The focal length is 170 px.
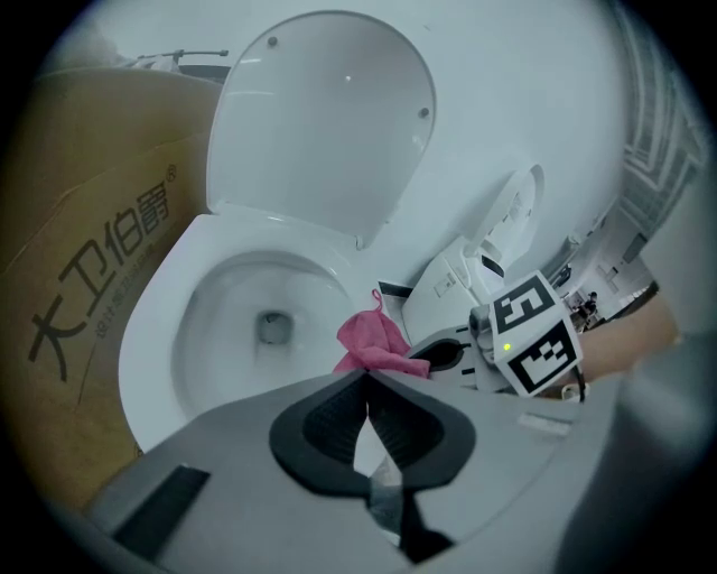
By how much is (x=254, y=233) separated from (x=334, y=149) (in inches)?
7.90

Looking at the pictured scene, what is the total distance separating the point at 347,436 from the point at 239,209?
0.37 metres

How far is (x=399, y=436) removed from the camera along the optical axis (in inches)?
2.84

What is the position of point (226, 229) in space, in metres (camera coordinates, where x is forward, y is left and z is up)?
(0.235, 0.225, 0.095)

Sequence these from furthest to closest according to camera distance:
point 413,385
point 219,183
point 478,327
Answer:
point 219,183 > point 478,327 > point 413,385

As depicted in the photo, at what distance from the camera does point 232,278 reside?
0.30m

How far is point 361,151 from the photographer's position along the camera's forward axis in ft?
0.83

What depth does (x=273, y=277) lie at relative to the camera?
363mm

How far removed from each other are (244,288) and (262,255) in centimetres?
10.4

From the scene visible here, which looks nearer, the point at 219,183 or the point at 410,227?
the point at 219,183

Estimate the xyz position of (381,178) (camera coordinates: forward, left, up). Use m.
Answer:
(0.294, -0.041, 0.206)

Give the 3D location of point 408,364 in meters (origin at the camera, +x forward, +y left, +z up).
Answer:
(0.163, -0.050, -0.083)

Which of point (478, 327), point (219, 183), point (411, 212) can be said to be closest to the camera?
point (478, 327)

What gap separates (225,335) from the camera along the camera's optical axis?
0.892 ft

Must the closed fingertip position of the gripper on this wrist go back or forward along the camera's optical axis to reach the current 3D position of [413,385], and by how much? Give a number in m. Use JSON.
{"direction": "back", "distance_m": 0.030}

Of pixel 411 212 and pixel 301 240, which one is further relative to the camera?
pixel 411 212

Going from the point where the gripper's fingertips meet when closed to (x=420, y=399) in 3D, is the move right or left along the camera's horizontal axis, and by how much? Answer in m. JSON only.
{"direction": "right", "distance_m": 0.019}

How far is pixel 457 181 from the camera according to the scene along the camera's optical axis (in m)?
0.57

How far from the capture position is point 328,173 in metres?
0.27

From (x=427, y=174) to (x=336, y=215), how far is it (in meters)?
0.45

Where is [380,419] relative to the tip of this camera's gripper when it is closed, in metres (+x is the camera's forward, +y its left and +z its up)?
(-0.022, -0.004, -0.030)

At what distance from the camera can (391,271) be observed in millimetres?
873

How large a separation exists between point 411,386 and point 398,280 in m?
0.87

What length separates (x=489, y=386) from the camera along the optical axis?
11.0 cm

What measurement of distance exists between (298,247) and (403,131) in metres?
0.29

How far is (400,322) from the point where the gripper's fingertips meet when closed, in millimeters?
944
